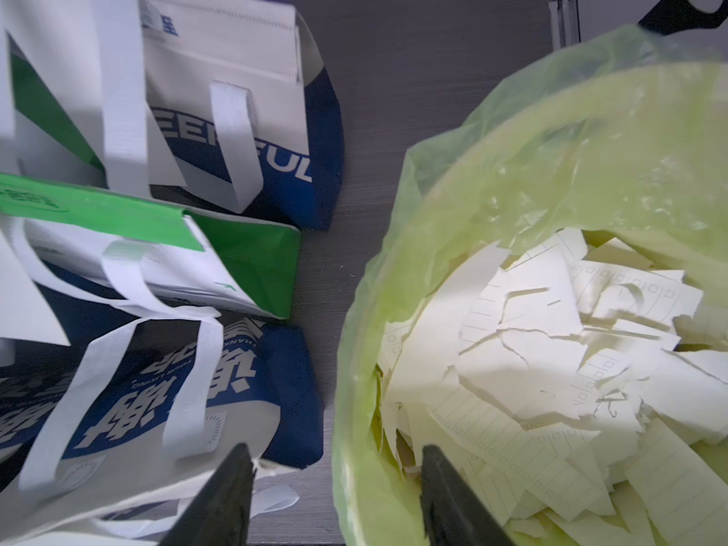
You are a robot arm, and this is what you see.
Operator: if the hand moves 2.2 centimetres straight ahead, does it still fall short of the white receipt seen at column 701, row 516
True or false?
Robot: true
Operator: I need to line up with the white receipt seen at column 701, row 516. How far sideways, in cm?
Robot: 20.6 centimetres right
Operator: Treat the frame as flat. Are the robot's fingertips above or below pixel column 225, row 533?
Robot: above
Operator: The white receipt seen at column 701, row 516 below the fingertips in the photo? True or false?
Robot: true
